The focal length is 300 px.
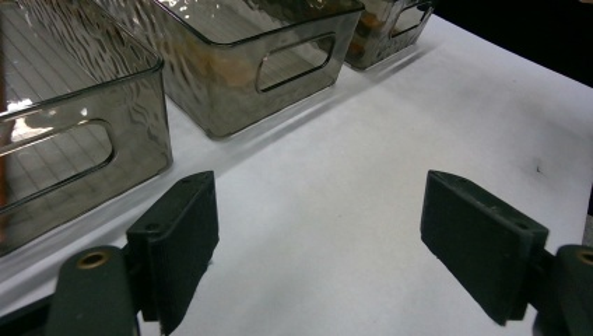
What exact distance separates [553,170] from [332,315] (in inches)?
10.66

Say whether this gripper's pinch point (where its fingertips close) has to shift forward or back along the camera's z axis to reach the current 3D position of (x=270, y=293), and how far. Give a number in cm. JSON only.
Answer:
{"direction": "forward", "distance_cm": 4.8}

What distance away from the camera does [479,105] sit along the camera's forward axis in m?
0.34

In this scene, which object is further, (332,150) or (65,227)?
(332,150)

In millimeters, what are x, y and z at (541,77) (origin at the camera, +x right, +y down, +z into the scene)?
(351, -130, 431)

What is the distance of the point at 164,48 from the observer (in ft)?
0.68

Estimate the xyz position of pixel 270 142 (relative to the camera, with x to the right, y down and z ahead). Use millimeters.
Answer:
(-20, -20, 234)

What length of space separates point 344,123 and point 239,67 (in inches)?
4.49

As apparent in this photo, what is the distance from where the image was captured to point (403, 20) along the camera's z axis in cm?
32.9

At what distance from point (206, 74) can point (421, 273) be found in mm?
180

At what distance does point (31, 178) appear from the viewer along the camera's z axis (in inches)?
6.78

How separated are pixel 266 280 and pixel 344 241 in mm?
56

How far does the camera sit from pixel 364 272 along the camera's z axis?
18.0cm

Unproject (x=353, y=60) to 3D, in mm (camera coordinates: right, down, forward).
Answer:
(61, -117, 329)

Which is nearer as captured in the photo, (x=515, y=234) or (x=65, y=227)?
(x=515, y=234)

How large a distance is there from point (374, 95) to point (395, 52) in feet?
0.35

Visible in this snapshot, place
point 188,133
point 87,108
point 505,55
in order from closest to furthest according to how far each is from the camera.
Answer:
point 87,108
point 188,133
point 505,55

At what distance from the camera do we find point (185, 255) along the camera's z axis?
74mm

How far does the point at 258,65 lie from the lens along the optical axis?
197mm

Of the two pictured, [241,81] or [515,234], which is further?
[241,81]

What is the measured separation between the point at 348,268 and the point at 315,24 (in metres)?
0.17

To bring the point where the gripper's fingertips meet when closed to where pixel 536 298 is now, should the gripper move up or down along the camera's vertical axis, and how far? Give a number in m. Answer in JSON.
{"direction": "down", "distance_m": 0.020}

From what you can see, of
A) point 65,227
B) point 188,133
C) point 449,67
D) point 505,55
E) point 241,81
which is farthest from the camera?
point 505,55

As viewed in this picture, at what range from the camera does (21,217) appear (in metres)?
0.14

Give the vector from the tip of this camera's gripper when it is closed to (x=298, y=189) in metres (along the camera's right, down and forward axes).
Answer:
(-0.008, 0.007, 0.097)

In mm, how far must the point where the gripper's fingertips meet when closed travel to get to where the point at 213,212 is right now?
41

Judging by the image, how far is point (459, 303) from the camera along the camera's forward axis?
0.589 ft
